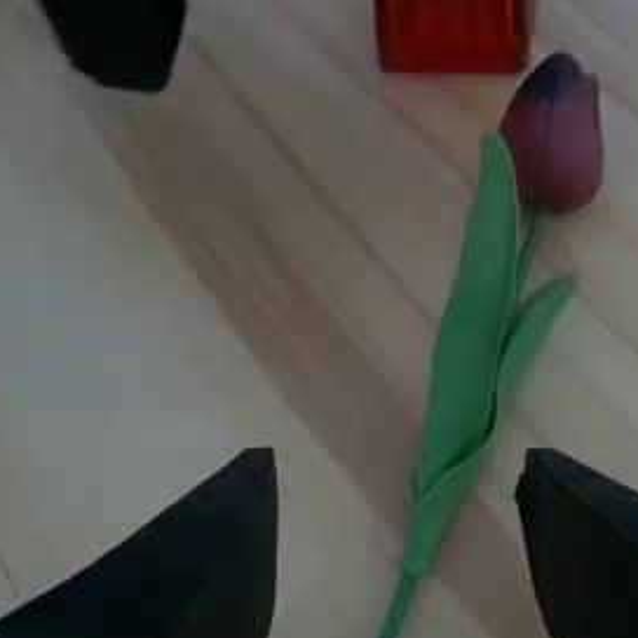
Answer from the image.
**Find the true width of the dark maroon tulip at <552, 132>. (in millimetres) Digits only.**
29

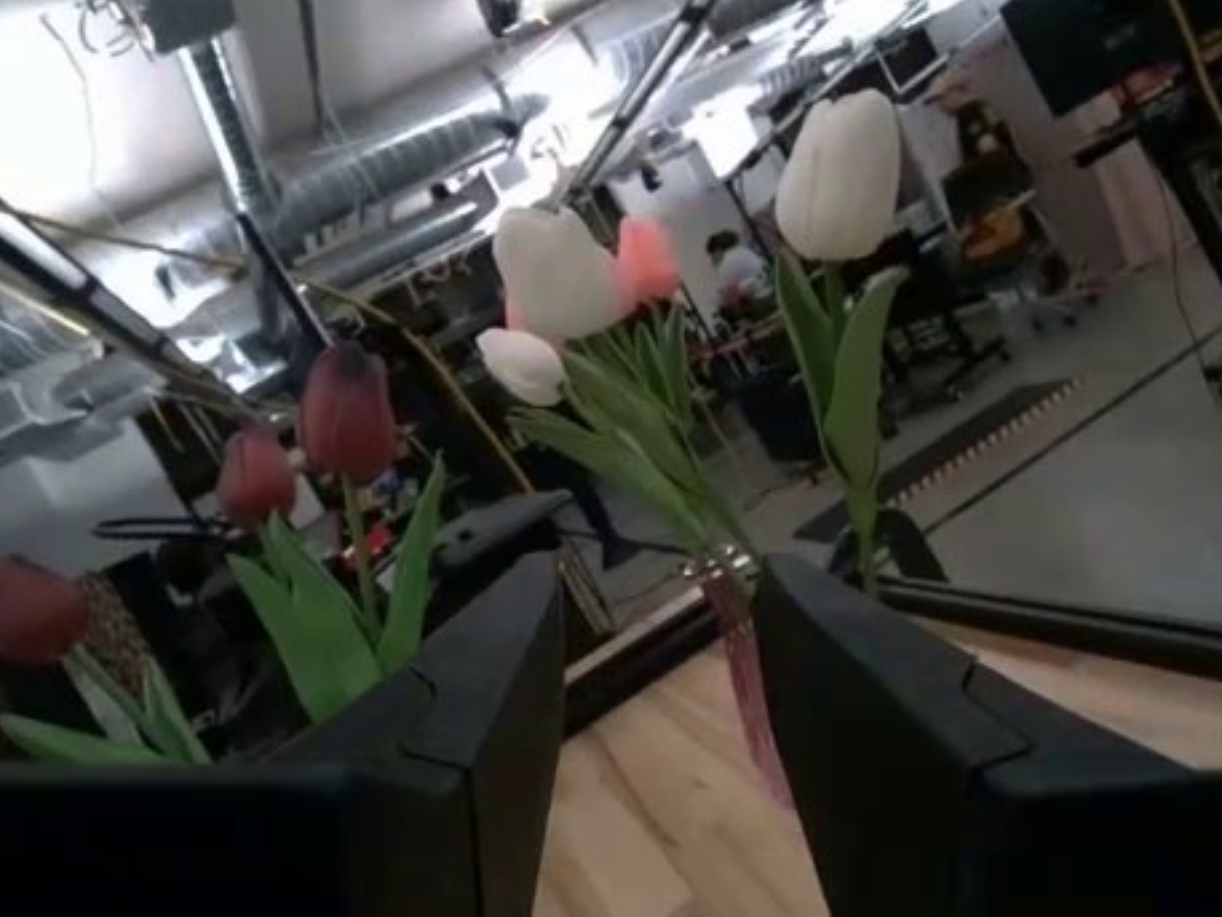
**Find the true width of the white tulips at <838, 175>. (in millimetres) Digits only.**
32

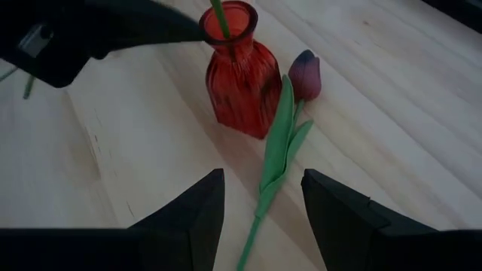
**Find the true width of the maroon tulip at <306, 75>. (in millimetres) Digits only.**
29

